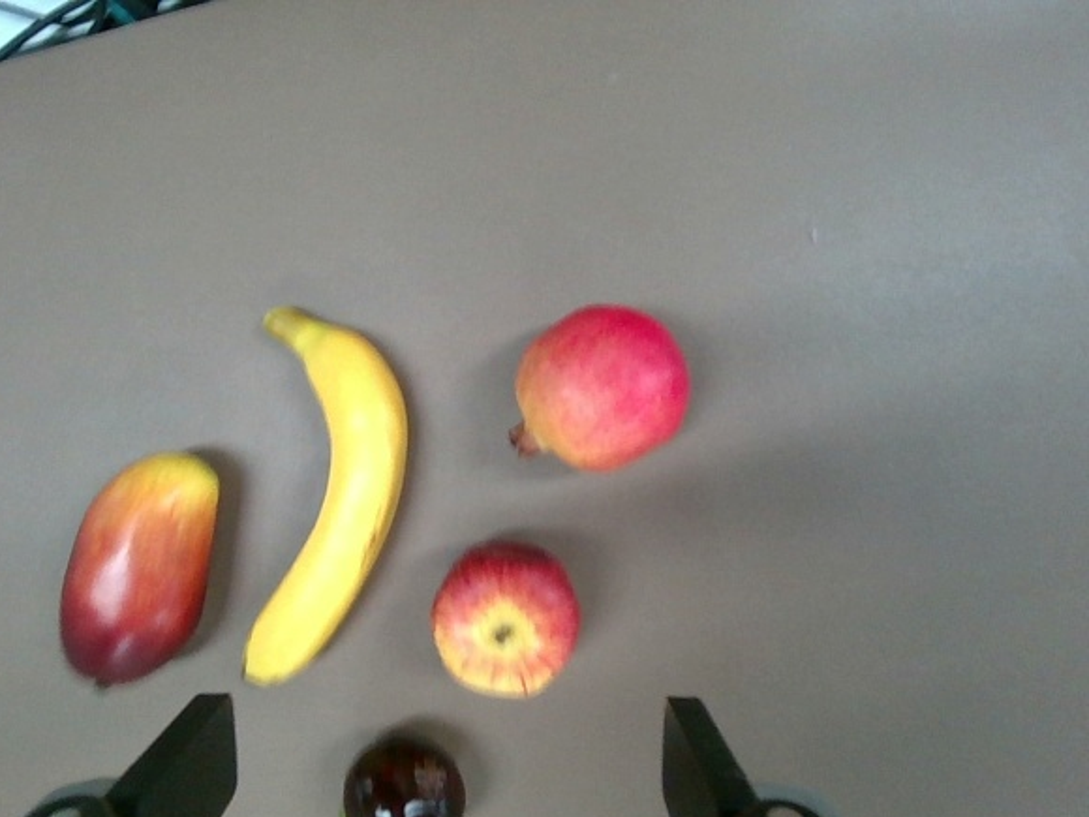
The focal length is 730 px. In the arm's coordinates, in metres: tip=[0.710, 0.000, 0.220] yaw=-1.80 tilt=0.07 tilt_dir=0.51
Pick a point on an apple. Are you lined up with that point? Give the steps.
Apple: at (507, 620)
Going straight down, the gripper lands at: (488, 586)
Gap right in the image ~ 0.008 m
Gap up in the image ~ -0.016 m
Image right, in the arm's axes = (cos(yaw), sin(yaw)) = (cos(-1.80), sin(-1.80)) = (-0.227, -0.974)
Image up, in the arm's axes = (-sin(yaw), cos(yaw)) = (0.974, -0.227)
Move = gap right * image right + gap up * image up = 0.008 * (-0.227, -0.974) + (-0.016) * (0.974, -0.227) = (-0.017, -0.004) m
New position = tip + move = (0.710, 0.000) + (-0.017, -0.004) = (0.693, -0.004) m
Distance to move = sqrt((-0.017)**2 + (-0.004)**2) = 0.017 m
Lined up (within 0.02 m)? 0.017 < 0.02, so yes
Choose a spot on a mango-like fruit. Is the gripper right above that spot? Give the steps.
Mango-like fruit: at (141, 564)
Going straight down, the gripper lands at: (488, 586)
Gap right in the image ~ -0.163 m
Gap up in the image ~ 0.009 m
Image right, in the arm's axes = (cos(yaw), sin(yaw)) = (cos(-1.80), sin(-1.80)) = (-0.227, -0.974)
Image up, in the arm's axes = (-sin(yaw), cos(yaw)) = (0.974, -0.227)
Move = gap right * image right + gap up * image up = -0.163 * (-0.227, -0.974) + 0.009 * (0.974, -0.227) = (0.046, 0.157) m
New position = tip + move = (0.710, 0.000) + (0.046, 0.157) = (0.756, 0.157) m
Distance to move = sqrt(0.046**2 + 0.157**2) = 0.164 m
Lined up (within 0.02 m)? 0.164 >= 0.02, so no
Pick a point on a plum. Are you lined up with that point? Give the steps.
Plum: at (404, 801)
Going straight down, the gripper lands at: (488, 586)
Gap right in the image ~ -0.043 m
Gap up in the image ~ -0.106 m
Image right, in the arm's axes = (cos(yaw), sin(yaw)) = (cos(-1.80), sin(-1.80)) = (-0.227, -0.974)
Image up, in the arm's axes = (-sin(yaw), cos(yaw)) = (0.974, -0.227)
Move = gap right * image right + gap up * image up = -0.043 * (-0.227, -0.974) + (-0.106) * (0.974, -0.227) = (-0.093, 0.066) m
New position = tip + move = (0.710, 0.000) + (-0.093, 0.066) = (0.617, 0.066) m
Distance to move = sqrt((-0.093)**2 + 0.066**2) = 0.114 m
Lined up (within 0.02 m)? 0.114 >= 0.02, so no
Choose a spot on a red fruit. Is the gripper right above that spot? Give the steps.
Red fruit: at (601, 387)
Going straight down, the gripper lands at: (488, 586)
Gap right in the image ~ 0.049 m
Gap up in the image ~ 0.085 m
Image right, in the arm's axes = (cos(yaw), sin(yaw)) = (cos(-1.80), sin(-1.80)) = (-0.227, -0.974)
Image up, in the arm's axes = (-sin(yaw), cos(yaw)) = (0.974, -0.227)
Move = gap right * image right + gap up * image up = 0.049 * (-0.227, -0.974) + 0.085 * (0.974, -0.227) = (0.072, -0.067) m
New position = tip + move = (0.710, 0.000) + (0.072, -0.067) = (0.782, -0.067) m
Distance to move = sqrt(0.072**2 + (-0.067)**2) = 0.098 m
Lined up (within 0.02 m)? 0.098 >= 0.02, so no
